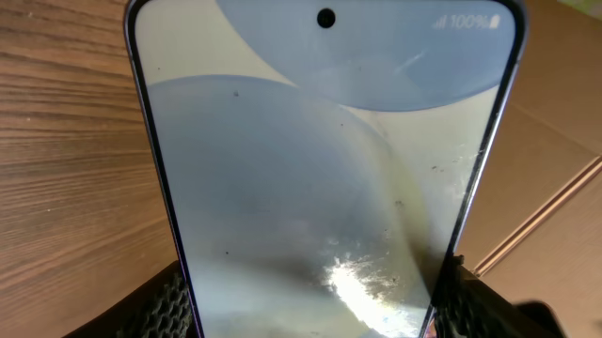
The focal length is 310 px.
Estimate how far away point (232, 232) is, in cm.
8.0
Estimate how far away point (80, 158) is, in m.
0.20
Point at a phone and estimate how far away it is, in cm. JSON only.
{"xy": [323, 102], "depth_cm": 6.3}
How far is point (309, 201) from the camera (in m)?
0.07
